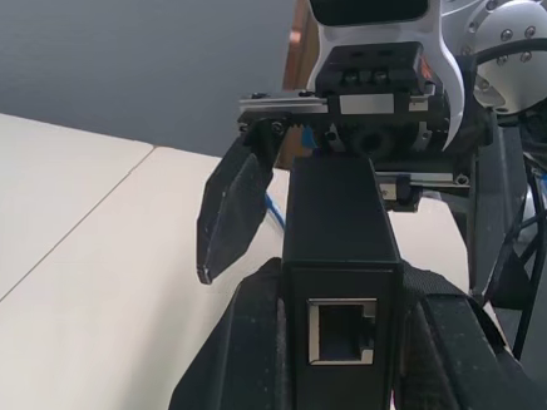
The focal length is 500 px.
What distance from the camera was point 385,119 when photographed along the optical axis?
163 mm

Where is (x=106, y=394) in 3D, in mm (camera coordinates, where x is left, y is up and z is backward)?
(99, -113, -291)

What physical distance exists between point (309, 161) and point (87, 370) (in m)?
0.243

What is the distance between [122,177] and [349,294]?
1.661 ft

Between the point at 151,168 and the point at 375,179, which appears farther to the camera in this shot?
the point at 151,168

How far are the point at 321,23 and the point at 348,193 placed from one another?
0.076 m

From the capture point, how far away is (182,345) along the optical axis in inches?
13.19

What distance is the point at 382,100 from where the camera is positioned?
0.525 feet

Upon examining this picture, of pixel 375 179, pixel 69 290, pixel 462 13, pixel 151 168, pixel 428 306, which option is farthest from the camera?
pixel 151 168

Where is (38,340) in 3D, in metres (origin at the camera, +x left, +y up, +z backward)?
(0.153, -0.088, -0.322)

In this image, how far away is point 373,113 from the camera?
6.40 inches

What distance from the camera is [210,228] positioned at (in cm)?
14.1

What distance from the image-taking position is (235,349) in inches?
2.67

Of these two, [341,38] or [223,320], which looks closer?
[223,320]

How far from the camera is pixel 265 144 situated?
0.564 feet

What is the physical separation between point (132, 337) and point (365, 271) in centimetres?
28.8

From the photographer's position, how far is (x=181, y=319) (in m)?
0.358

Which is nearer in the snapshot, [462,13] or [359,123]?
[359,123]

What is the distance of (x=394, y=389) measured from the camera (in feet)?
0.279

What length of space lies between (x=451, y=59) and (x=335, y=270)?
4.56 inches

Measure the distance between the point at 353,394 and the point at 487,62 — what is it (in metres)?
0.209

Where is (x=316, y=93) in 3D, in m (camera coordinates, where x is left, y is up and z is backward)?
(-0.014, 0.037, -0.165)

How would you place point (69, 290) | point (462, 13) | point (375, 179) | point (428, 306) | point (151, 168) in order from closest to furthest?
1. point (428, 306)
2. point (375, 179)
3. point (462, 13)
4. point (69, 290)
5. point (151, 168)
